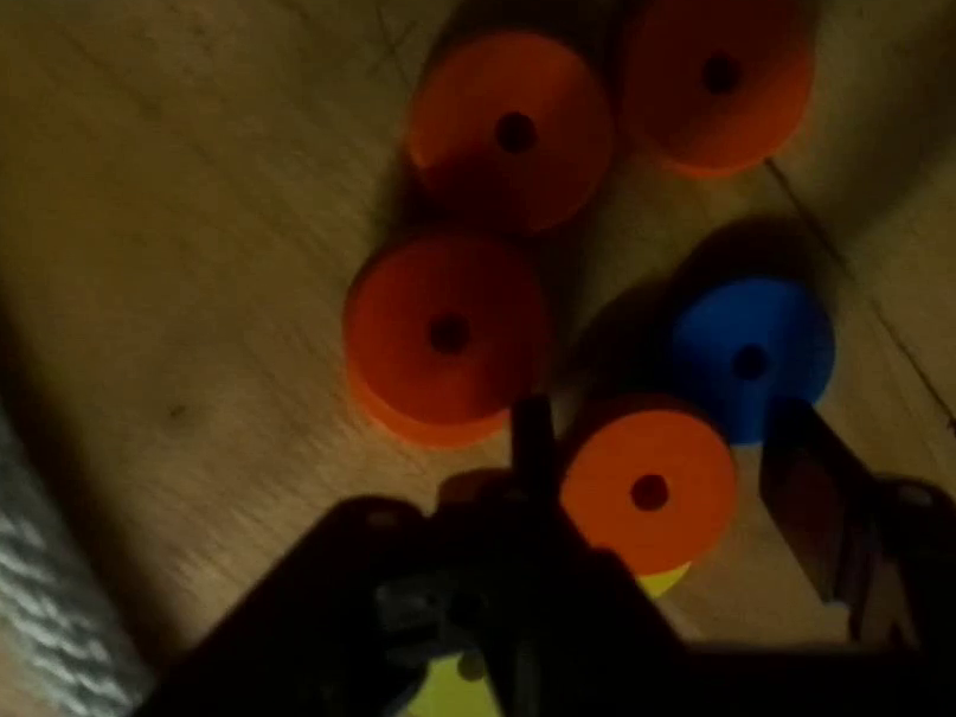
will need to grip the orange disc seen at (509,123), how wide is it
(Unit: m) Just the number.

0.035

